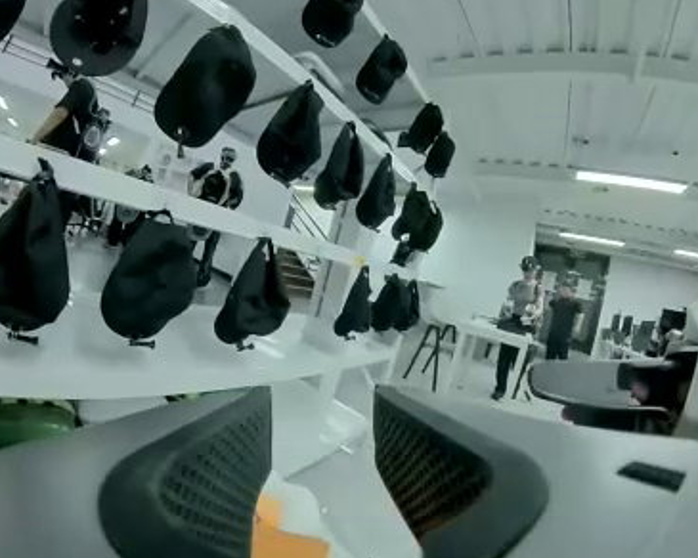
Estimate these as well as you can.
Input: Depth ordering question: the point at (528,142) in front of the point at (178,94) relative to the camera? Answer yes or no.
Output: no
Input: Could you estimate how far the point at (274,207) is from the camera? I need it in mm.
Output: 3797 mm
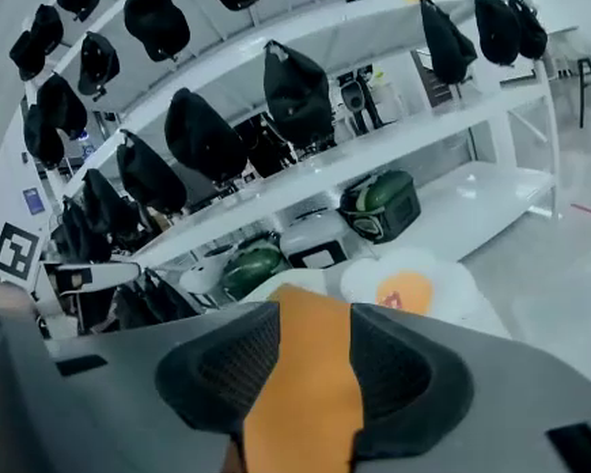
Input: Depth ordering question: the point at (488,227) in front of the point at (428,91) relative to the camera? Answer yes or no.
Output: yes
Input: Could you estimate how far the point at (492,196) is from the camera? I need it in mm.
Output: 711 mm
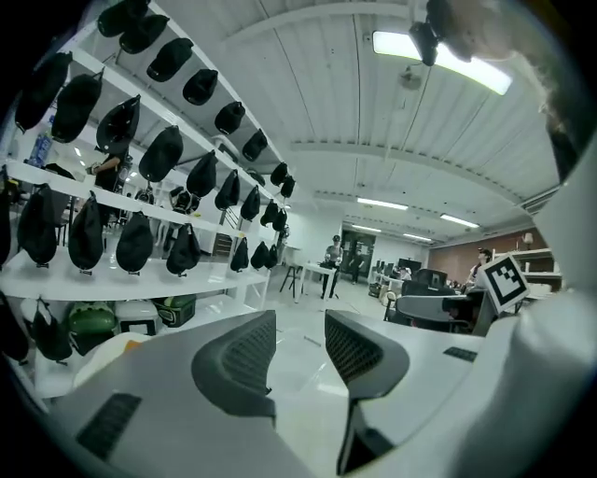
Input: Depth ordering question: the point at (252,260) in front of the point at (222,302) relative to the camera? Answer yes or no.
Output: yes
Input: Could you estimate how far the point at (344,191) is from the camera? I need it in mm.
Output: 3753 mm
